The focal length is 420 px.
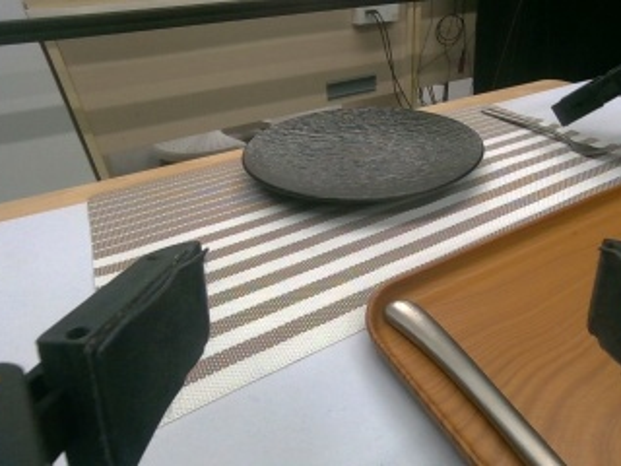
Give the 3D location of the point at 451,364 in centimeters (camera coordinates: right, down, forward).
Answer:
(6.2, 5.7, 17.9)

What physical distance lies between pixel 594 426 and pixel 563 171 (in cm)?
24.9

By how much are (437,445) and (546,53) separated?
156.2 cm

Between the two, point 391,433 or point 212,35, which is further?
point 212,35

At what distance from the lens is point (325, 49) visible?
145.0 centimetres

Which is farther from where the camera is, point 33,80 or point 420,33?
point 420,33

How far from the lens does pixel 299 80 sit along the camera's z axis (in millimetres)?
1473

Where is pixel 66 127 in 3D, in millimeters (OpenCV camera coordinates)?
(-662, -290, 1219)

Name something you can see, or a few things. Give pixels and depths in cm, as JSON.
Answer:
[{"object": "tray", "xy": [561, 282], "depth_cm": 22.1}, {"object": "knife", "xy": [468, 373], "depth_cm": 17.3}]

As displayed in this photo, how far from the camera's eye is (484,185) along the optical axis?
1.081 feet

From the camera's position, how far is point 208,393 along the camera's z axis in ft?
0.628

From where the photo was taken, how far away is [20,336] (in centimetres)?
23.6

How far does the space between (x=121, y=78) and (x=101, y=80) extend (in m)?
0.050

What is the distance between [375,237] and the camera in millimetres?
281

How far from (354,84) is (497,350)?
59.06 inches

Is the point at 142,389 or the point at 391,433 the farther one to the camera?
the point at 391,433

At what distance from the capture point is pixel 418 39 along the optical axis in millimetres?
1565

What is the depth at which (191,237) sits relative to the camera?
305 millimetres
